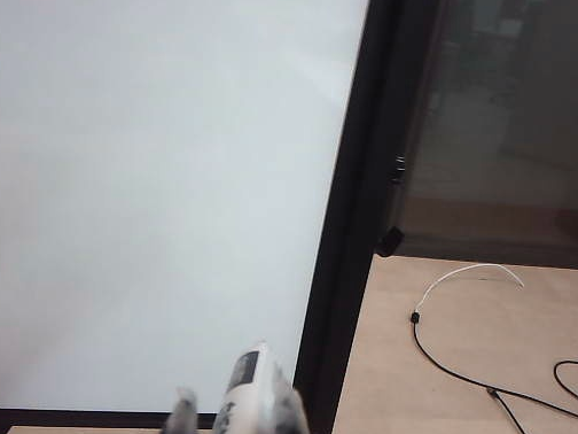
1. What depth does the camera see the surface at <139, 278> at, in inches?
about 14.7 in
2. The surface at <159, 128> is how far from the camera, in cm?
about 33.0 cm
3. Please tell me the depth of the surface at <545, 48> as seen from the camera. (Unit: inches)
about 83.8 in
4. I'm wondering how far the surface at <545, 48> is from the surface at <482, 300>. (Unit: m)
about 1.052 m
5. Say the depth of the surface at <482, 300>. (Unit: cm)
about 214.0 cm
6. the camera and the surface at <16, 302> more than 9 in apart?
yes
